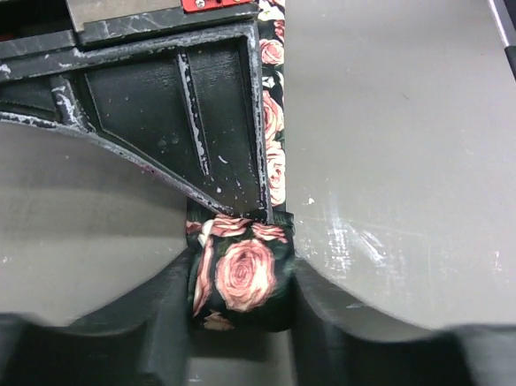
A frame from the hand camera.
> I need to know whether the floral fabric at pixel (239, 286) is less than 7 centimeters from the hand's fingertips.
yes
